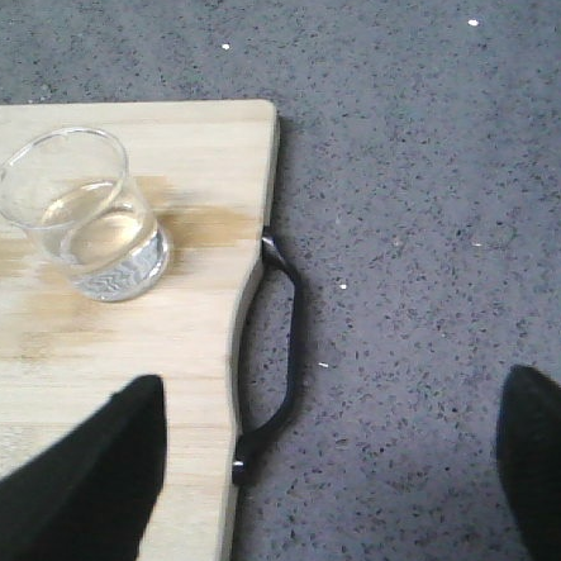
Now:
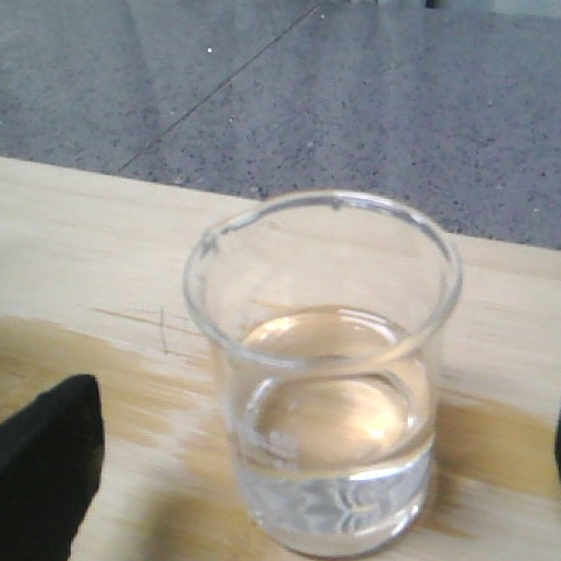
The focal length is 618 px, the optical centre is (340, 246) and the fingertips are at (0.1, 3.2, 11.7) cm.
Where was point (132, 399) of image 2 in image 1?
[0, 255]
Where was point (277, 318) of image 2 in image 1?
[54, 202]
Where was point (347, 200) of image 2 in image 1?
[62, 133]
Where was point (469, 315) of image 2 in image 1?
[191, 158]
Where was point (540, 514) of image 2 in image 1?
[223, 254]
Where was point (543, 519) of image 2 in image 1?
[225, 256]
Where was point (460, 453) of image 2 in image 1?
[185, 237]
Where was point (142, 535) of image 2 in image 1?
[26, 316]
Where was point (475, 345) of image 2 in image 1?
[195, 175]
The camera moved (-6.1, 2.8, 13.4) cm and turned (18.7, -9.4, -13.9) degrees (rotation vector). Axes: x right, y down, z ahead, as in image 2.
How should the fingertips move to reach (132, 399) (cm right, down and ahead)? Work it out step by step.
Same point in image 1: (0, 255)
Lens distortion: small, but the shift is too small to rely on once the turn is undone
Depth by eye ≈ 16.4 cm
Right of the camera = (x - centre x) * depth / focal length = (132 - 340) * 16.4 / 618 = -5.5 cm
Down from the camera = (y - centre y) * depth / focal length = (399 - 246) * 16.4 / 618 = 4.1 cm
Offset = (right, down, depth) - fingertips = (-5.5, 4.1, 16.4) - (0.1, 3.2, 11.7) = (-5.6, 0.9, 4.7) cm
Between the fingers? no
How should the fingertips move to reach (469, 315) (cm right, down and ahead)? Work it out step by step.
Same point in image 1: (191, 158)
Lens distortion: small
With the camera's turn undone = (191, 158) rotated by (-18.7, 9.4, 13.9) degrees = (295, 339)
Disparity in x = 295 - 469 = -174 px
Pixels from centre = 295 - 340 = -45 px
Depth = (focal length * move right - pixels from centre * move ahead) / disparity = (618 * (-6.1) - (-45) * 13.4) / (-174) = (-3769.8 - (-603)) / (-174) = -3166.8 / (-174) = 18.2 cm
Right of the camera = (x - centre x) * depth / focal length = (469 - 340) * 18.2 / 618 = 3.8 cm
Down from the camera = (y - centre y) * depth / focal length = (315 - 246) * 18.2 / 618 = 2.0 cm
Offset = (right, down, depth) - fingertips = (3.8, 2.0, 18.2) - (0.1, 3.2, 11.7) = (3.7, -1.2, 6.5) cm
Between the fingers? no
